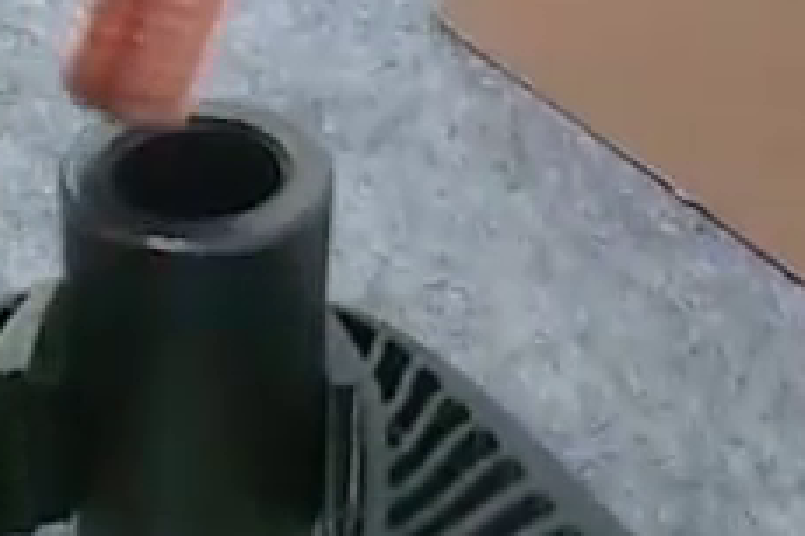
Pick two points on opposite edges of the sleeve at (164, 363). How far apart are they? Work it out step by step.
Real span ≈ 2.1 cm
Edges: (39, 343), (326, 389)
Span in pixels = sqrt((326 - 39)^2 + (389 - 343)^2) = 291 px
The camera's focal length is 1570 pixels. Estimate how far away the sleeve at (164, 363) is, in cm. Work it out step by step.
Depth = focal length * real span / span in pixels = 1570 * 2.1 / 291 = 11.3 cm
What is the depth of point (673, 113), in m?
0.33
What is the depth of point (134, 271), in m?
0.10
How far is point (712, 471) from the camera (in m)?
0.29
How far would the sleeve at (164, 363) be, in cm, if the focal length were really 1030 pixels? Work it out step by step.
Depth = focal length * real span / span in pixels = 1030 * 2.1 / 291 = 7.4 cm
